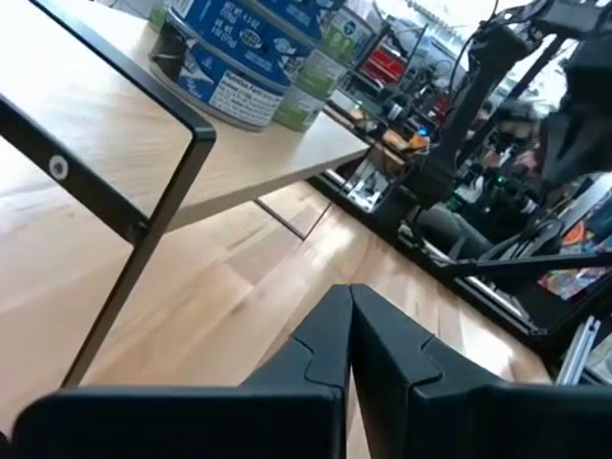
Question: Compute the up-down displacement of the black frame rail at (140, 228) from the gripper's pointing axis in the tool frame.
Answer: 0.013 meters up

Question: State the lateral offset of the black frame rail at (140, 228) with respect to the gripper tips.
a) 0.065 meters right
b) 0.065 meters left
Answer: b)

